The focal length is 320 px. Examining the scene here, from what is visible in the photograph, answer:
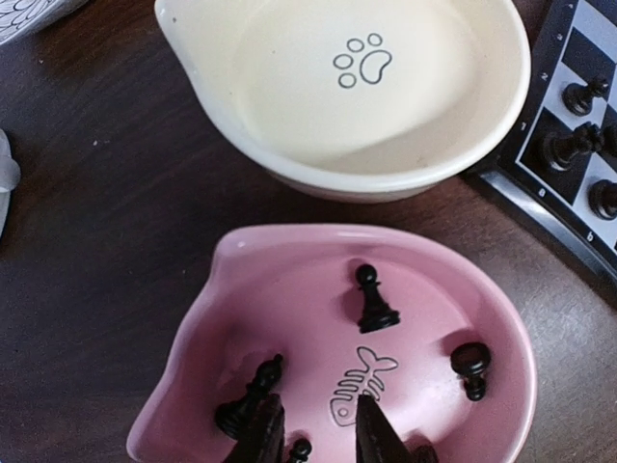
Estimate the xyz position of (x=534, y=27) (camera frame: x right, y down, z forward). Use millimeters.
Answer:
(117, -115, 122)

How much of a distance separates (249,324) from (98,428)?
0.14 metres

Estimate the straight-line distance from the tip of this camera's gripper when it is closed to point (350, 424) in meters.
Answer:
0.04

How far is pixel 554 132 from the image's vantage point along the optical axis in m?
0.10

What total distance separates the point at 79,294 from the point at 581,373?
272 millimetres

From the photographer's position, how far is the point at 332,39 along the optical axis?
0.12 meters

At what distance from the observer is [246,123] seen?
0.12 m

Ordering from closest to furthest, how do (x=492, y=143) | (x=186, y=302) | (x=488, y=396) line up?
1. (x=492, y=143)
2. (x=488, y=396)
3. (x=186, y=302)

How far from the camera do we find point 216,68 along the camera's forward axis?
0.11 meters

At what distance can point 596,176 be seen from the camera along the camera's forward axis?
4.14 inches

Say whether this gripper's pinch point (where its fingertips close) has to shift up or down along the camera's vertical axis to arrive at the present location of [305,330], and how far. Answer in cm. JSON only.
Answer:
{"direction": "up", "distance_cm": 1.9}

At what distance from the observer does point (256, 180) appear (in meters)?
0.14

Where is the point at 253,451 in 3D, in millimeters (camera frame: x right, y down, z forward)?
(-15, 48, 62)

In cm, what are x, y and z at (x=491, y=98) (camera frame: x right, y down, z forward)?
(6.5, -5.3, 10.1)

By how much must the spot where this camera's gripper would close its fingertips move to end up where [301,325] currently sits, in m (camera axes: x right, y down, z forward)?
(-0.007, -0.021, 0.028)

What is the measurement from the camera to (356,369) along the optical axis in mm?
120

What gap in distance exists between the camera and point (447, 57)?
0.12 meters

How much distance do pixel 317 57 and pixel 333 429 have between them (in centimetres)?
15.7

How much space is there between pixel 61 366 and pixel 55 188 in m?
0.11

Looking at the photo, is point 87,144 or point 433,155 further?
point 87,144

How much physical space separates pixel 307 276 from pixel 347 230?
40mm

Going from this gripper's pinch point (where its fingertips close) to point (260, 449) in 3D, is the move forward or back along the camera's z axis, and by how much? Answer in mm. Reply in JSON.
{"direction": "back", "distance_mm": 30}

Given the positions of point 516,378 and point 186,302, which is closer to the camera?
point 516,378

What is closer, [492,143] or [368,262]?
[492,143]

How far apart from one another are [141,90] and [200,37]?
70 millimetres

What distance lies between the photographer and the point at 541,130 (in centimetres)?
10.8

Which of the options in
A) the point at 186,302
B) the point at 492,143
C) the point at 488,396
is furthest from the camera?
the point at 186,302
